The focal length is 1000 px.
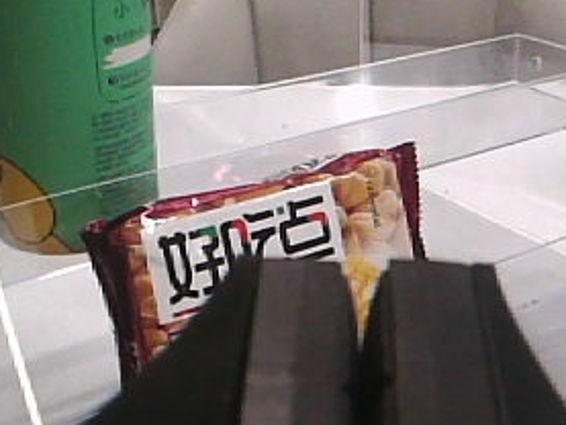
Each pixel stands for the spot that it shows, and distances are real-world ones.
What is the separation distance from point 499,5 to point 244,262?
98.9cm

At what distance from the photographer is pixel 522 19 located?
40.70 inches

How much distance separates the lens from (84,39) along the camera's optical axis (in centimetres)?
36.4

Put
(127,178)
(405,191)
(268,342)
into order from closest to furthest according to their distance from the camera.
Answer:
(268,342)
(127,178)
(405,191)

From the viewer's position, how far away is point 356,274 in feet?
1.32

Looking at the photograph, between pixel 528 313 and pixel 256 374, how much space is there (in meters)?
0.47

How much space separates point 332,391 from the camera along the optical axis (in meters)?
0.09

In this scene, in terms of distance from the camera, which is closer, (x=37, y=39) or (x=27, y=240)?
(x=37, y=39)

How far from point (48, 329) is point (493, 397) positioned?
0.49m

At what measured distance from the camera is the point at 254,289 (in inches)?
4.25

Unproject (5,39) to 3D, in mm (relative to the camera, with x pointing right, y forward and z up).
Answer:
(-99, 363, 62)

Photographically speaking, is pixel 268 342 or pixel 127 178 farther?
pixel 127 178

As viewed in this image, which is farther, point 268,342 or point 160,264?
point 160,264

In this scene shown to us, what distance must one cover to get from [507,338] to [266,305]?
0.080ft

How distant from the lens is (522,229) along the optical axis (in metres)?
0.64

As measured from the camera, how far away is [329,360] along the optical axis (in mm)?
97

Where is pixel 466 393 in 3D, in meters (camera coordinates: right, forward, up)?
(0.016, 0.089, -0.016)

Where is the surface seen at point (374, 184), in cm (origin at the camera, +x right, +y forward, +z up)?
(3.7, 40.7, 1.1)

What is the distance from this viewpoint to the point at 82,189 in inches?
15.10

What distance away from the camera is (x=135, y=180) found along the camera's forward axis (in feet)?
1.28

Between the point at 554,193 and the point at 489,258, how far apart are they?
0.383ft

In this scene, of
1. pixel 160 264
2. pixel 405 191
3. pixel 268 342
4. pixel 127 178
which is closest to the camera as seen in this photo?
pixel 268 342

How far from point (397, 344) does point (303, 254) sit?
0.954ft
